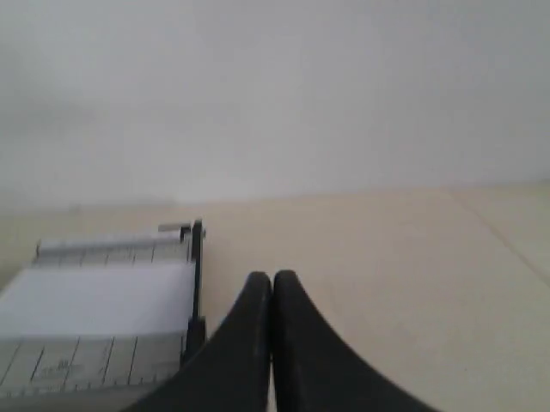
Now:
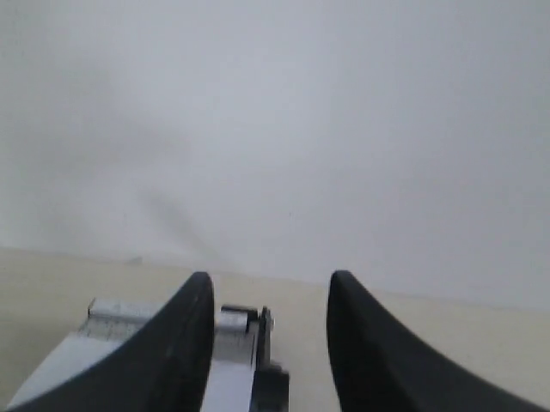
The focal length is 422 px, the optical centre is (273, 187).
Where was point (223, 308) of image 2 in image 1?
[160, 228]
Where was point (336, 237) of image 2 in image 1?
[253, 152]
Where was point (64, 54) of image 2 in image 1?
out of view
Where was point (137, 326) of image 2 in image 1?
[83, 253]
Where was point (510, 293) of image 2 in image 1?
[404, 175]
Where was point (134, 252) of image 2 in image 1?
[71, 196]
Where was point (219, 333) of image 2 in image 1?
[157, 246]
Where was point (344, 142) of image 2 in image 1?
[243, 64]
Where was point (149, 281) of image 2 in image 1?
[90, 219]
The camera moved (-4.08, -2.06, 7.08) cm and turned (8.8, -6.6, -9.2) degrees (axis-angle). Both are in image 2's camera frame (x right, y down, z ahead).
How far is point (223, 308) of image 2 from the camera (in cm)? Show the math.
In image 1: (160, 228)
Lens distortion: small
Without the rotation = (160, 228) rotated by (-8.8, 6.6, 9.2) degrees = (198, 278)
Disparity in y = 278 - 308 = -30 px
Pixels from centre = 278 - 187 = 91 px
Depth = (focal length * move down - pixels from centre * move ahead) / disparity = (422 * (-2.06) - 91 * 7.08) / (-30) = (-869.32 - 644.28) / (-30) = -1513.6 / (-30) = 50.5 cm
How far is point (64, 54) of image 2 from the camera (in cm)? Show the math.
In image 1: out of view, so can't triangulate
Estimated depth: about 51.3 cm
